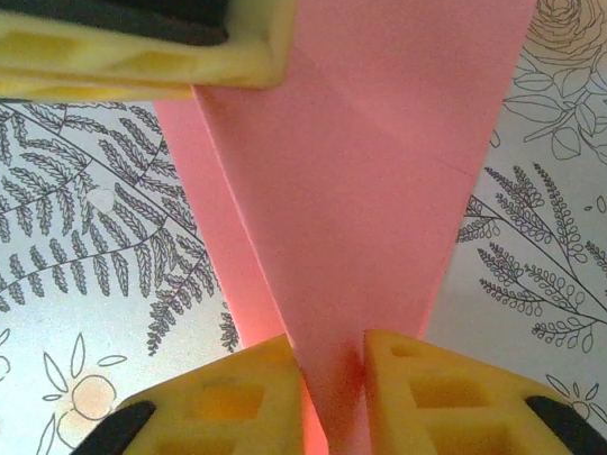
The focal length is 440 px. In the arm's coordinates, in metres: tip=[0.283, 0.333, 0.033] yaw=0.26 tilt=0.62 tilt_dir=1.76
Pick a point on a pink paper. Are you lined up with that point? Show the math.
Pink paper: pixel (350, 163)
Spot straight below the gripper: (338, 352)
Offset right in the image ≈ 0.004 m
Offset up in the image ≈ 0.040 m
Image right, in the arm's axes = (cos(yaw), sin(yaw)) = (cos(0.26), sin(0.26)) = (0.966, 0.257)
Image up, in the arm's axes = (-sin(yaw), cos(yaw)) = (-0.257, 0.966)
Move = offset right · image right + offset up · image up = 0.004 · (0.966, 0.257) + 0.040 · (-0.257, 0.966) = (-0.006, 0.040) m
New position = tip + move = (0.283, 0.333) + (-0.006, 0.040) = (0.277, 0.373) m
Distance to move = √((-0.006)² + 0.040²) = 0.040 m
Lined up (within 0.02 m)? 0.040 ≥ 0.02, so no
